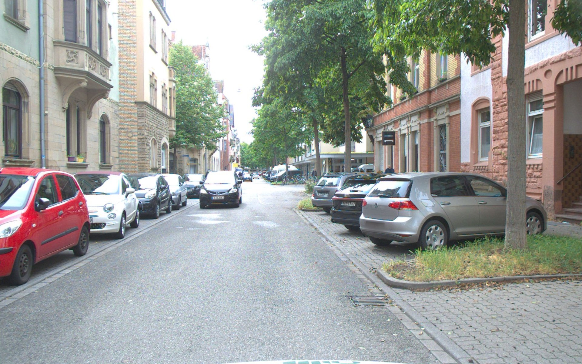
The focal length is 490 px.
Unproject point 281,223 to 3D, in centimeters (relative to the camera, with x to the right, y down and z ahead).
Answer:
(-44, 129, 1500)

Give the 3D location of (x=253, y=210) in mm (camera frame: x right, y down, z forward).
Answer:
(-1698, 1222, 19897)

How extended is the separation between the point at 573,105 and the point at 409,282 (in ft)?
32.6

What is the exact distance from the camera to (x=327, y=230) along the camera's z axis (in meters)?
13.0

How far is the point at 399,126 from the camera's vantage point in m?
28.2

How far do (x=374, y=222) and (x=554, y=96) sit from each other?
7617 millimetres

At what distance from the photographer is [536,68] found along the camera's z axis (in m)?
14.3

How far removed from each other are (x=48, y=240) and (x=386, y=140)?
23.5 meters

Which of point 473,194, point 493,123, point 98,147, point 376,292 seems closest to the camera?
point 376,292

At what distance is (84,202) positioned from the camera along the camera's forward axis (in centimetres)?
911

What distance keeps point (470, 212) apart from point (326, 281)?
3.66 meters

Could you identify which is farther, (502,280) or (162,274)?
(162,274)

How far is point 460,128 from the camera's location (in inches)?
802

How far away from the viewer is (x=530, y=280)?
6573 millimetres

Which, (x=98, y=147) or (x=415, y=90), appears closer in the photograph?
(x=98, y=147)

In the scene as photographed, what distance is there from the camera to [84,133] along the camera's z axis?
60.2 ft

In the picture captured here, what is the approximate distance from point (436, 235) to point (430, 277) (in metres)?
2.40

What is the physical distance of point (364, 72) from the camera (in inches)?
925

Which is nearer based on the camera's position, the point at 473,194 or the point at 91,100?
the point at 473,194

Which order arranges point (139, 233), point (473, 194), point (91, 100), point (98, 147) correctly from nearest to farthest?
point (473, 194) < point (139, 233) < point (91, 100) < point (98, 147)

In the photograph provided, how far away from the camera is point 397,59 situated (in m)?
9.91

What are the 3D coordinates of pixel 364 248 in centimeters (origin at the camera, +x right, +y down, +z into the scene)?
(139, 133, 991)

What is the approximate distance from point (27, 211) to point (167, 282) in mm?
2177
